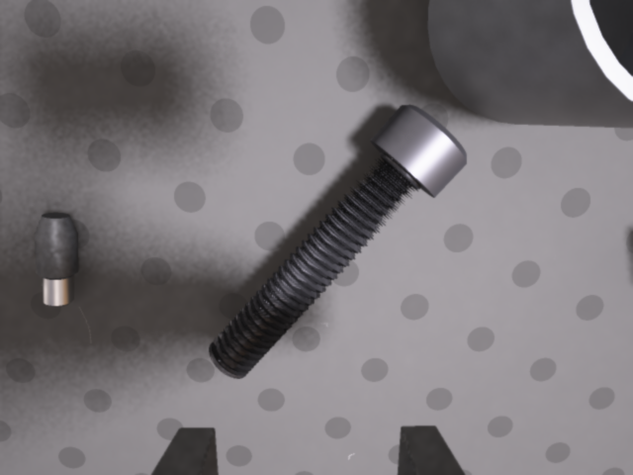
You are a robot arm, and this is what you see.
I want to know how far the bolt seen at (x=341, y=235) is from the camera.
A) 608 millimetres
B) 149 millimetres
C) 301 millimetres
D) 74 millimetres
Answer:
B
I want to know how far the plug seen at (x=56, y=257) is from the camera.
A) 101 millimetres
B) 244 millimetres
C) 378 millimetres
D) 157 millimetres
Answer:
D
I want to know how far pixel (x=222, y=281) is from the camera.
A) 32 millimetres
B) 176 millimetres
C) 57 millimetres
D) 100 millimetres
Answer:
B
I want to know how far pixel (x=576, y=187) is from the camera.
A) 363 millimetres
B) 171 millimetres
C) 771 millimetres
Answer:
B
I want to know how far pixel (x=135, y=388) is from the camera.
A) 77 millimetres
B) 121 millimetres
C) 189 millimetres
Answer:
C
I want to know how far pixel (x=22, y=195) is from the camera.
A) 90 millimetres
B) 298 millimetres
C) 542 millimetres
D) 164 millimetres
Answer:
D
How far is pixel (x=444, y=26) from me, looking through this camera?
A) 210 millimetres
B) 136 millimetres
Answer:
B
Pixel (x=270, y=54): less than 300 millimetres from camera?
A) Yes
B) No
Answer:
A
